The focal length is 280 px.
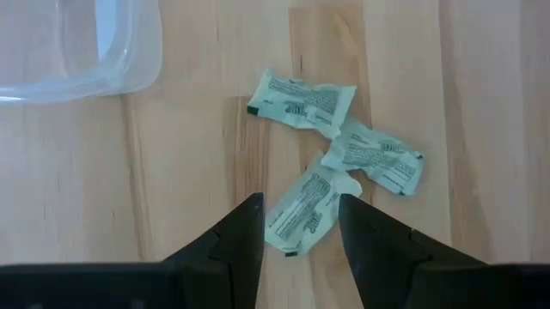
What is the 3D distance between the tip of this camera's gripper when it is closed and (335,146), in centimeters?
5.6

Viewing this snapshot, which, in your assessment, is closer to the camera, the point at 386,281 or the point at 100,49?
the point at 386,281

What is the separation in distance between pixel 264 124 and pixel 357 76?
5.9 cm

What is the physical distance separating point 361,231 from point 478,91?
0.13m

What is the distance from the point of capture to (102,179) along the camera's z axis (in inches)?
6.13

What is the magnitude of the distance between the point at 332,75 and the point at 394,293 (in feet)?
0.39

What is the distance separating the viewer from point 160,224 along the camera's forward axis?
157mm

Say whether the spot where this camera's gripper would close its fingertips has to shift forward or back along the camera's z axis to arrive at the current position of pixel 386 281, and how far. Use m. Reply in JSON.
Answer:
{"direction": "back", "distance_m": 0.040}

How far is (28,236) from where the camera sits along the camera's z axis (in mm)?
156

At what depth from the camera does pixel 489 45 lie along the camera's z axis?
0.508 feet

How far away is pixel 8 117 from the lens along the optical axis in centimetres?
15.5

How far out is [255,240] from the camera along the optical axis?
0.277 feet

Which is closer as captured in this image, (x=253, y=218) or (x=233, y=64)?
(x=253, y=218)

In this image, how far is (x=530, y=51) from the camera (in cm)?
15.5

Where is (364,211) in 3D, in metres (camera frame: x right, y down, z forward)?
(0.028, 0.017, 0.088)

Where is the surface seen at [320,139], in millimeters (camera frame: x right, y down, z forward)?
(24, -10, 156)

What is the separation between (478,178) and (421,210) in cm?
3.8

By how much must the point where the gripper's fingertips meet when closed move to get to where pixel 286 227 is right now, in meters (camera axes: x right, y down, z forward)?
(-0.005, 0.020, 0.046)

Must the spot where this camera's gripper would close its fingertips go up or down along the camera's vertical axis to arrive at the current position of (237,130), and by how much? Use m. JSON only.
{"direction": "up", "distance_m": 0.034}

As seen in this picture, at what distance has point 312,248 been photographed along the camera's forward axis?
0.16 metres

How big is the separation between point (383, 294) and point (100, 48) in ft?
0.58

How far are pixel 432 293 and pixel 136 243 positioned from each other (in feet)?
0.50

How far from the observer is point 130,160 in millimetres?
156

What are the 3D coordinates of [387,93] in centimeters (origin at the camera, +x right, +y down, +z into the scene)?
(6.1, -3.6, 15.5)

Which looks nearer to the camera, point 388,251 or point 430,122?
point 388,251
